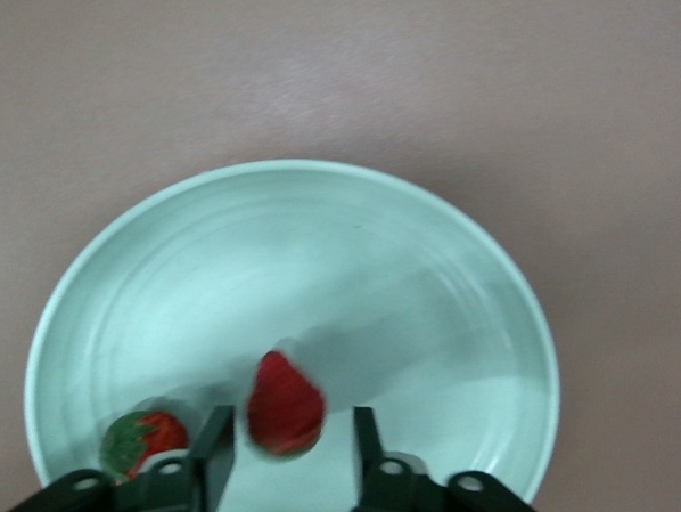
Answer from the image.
Identify whether the end effector should move up or down in the wrist image to point at the pale mint-green plate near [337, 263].
Answer:
Up, in the image.
What is the projected distance from the fingertips to the pale mint-green plate along the approach direction?
Answer:
1.2 centimeters in the pointing direction.
To get my fingers lined up with the strawberry near [287, 407], which way and how far do I move sideways?
Answer:
Looks like 0.1 centimeters left.
Tell me if the pale mint-green plate is further right than the fingers. Write 1 for yes and 0 for no.
Answer:
1
What's the end-effector-frame vertical offset between the gripper's line and the strawberry near [287, 407]?
Answer:
Jog 1.3 centimeters up.
